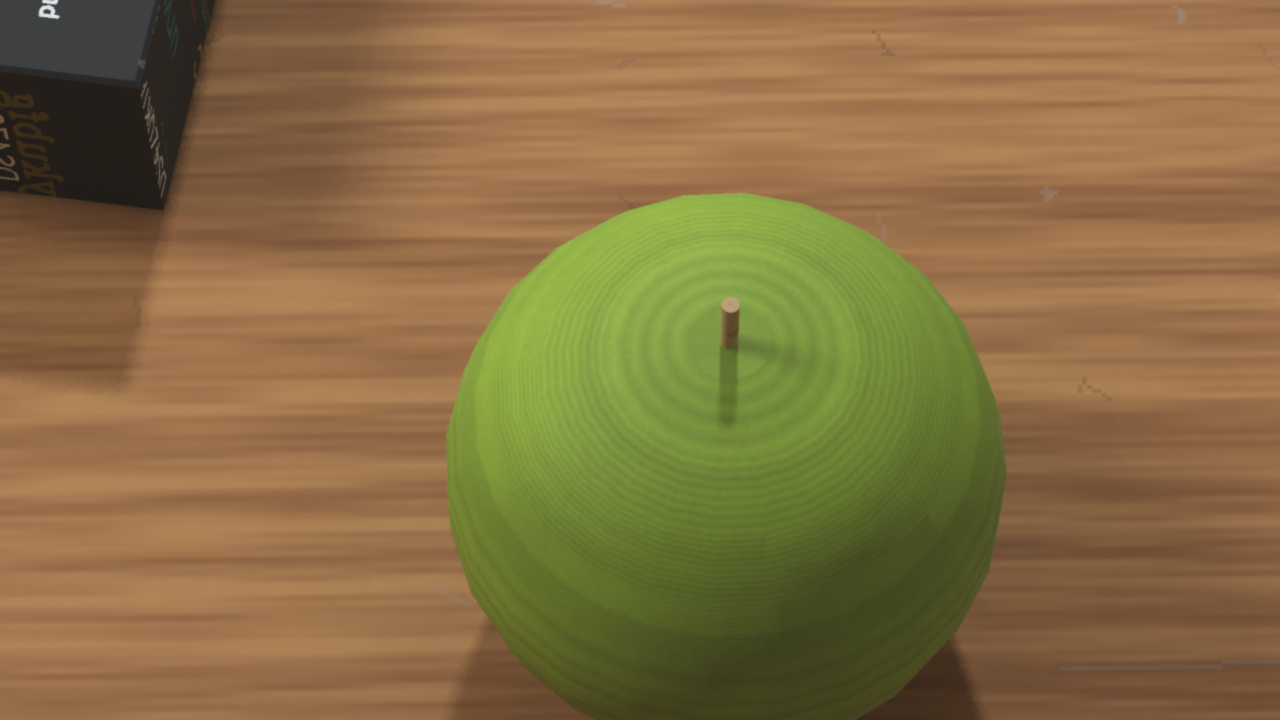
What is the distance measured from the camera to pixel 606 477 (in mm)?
550

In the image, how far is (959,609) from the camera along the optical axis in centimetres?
57.3

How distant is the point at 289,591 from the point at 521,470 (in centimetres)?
7.6

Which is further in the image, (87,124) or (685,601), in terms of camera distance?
(87,124)

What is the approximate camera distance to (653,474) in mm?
548

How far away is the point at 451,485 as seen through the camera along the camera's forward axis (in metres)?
0.58

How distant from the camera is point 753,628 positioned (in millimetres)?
552

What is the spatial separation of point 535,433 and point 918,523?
5.5 centimetres

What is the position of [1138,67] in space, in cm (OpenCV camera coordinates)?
(8.5, -5.0, 66.9)

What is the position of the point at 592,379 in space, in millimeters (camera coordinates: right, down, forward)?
(-7, 3, 555)

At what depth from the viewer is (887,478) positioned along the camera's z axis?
553mm

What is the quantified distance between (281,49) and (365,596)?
105 mm

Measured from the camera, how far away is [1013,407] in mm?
636

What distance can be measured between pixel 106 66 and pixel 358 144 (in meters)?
0.05

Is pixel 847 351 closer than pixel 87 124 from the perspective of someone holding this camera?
Yes

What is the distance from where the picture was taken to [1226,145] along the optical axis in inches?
26.03

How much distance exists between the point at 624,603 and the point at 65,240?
146mm

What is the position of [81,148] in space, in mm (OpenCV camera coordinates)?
(-91, -34, 641)

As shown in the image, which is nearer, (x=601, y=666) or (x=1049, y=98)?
(x=601, y=666)

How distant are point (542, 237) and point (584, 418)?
103mm

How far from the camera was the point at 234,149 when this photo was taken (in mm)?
661
